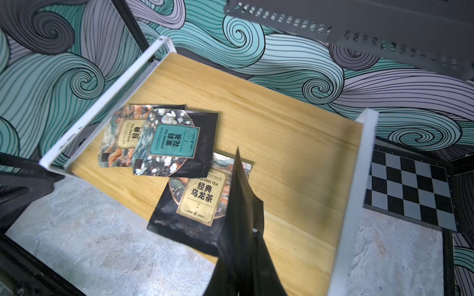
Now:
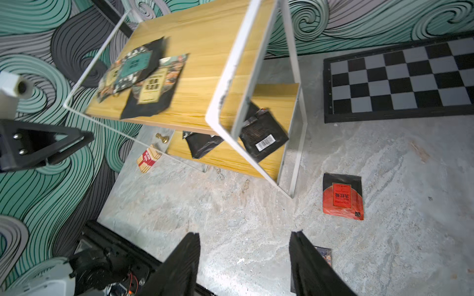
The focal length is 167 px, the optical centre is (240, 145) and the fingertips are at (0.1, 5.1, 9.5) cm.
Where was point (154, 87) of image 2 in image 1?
[205, 198]
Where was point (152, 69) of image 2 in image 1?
[203, 167]
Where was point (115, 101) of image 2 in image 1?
[133, 182]
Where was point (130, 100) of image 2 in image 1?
[165, 199]
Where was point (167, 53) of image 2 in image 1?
[219, 140]
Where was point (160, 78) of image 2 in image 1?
[214, 186]
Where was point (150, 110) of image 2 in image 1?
[200, 238]
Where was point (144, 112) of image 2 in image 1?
[189, 235]
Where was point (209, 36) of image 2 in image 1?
[278, 151]
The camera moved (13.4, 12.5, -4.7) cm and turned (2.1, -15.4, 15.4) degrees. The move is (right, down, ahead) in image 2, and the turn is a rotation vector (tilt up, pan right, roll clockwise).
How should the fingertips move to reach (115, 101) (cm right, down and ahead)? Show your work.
Match in image 1: (133, 182)
Lens distortion: small
Corrected for the turn = (133, 182) rotated by (-2.1, 15.4, -15.4) degrees = (199, 203)
Shift in y = 203 − 101 = 102 px
Pixels from centre = 203 − 145 = 58 px
Depth = (focal length × move down − pixels from centre × move ahead) ÷ shift = (167 × 12.5 − 58 × (-4.7)) ÷ 102 = (2087.5 − (-272.6)) ÷ 102 = 2360.1 ÷ 102 = 23.1 cm
Right of the camera ≈ -17.5 cm
Down from the camera ≈ -5.7 cm
Offset = (right, down, depth) − fingertips = (-17.5, -5.7, 23.1) − (0.1, 5.1, 9.5) = (-17.6, -10.8, 13.6) cm
Between the fingers? no
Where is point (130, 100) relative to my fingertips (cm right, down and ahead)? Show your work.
Match in image 1: (165, 199)
Lens distortion: small
Corrected for the turn = (165, 199) rotated by (-2.1, 15.4, -15.4) degrees = (229, 213)
Shift in y = 213 − 100 = 113 px
Pixels from centre = 213 − 145 = 68 px
Depth = (focal length × move down − pixels from centre × move ahead) ÷ shift = (167 × 12.5 − 68 × (-4.7)) ÷ 113 = (2087.5 − (-319.6)) ÷ 113 = 2407.1 ÷ 113 = 21.3 cm
Right of the camera ≈ -14.2 cm
Down from the camera ≈ -5.5 cm
Offset = (right, down, depth) − fingertips = (-14.2, -5.5, 21.3) − (0.1, 5.1, 9.5) = (-14.3, -10.6, 11.8) cm
Between the fingers? no
